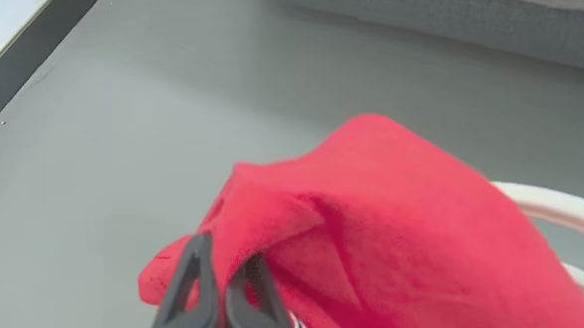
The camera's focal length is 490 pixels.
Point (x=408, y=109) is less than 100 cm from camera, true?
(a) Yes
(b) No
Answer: a
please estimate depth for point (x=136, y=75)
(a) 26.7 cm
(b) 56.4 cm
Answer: b
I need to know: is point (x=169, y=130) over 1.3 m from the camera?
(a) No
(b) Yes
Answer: a
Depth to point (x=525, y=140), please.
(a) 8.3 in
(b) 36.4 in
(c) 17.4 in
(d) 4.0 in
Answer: c
